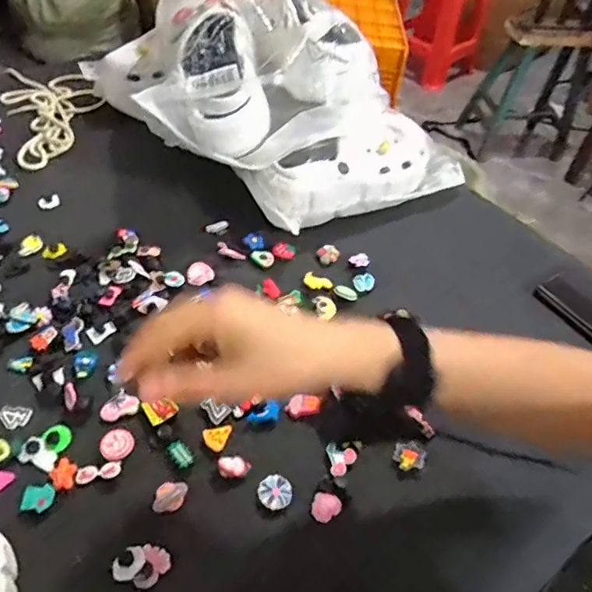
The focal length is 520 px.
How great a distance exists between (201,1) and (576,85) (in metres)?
2.032

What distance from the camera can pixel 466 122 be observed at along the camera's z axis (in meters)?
2.329

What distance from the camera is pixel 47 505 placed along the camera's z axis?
0.394 m

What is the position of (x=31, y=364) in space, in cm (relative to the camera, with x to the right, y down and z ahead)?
(-24.6, 6.3, 47.4)

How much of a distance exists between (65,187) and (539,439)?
1.937ft

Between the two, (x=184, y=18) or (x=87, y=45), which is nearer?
(x=184, y=18)

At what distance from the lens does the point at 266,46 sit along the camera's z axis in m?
0.636

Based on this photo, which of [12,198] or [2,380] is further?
[12,198]

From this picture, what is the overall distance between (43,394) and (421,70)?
7.687 ft

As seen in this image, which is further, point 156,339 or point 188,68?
point 188,68

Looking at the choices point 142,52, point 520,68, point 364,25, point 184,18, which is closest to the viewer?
point 184,18

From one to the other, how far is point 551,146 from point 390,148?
6.047ft

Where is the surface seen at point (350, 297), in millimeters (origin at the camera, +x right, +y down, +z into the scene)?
(57, 2, 552)

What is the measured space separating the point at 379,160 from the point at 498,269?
0.683 feet

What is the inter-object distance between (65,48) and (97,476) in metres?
2.317

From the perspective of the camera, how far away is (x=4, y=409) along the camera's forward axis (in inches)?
17.50

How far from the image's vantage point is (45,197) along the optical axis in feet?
2.062

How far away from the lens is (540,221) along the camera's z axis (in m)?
1.895

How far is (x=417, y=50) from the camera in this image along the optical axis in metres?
2.253

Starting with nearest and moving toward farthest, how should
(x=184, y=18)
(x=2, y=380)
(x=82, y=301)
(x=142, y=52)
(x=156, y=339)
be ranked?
1. (x=156, y=339)
2. (x=2, y=380)
3. (x=82, y=301)
4. (x=184, y=18)
5. (x=142, y=52)

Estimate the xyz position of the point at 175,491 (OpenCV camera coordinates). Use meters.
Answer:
(-0.095, 0.154, 0.407)

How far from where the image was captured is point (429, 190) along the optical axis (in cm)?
67.0

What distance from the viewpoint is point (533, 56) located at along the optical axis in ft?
6.562
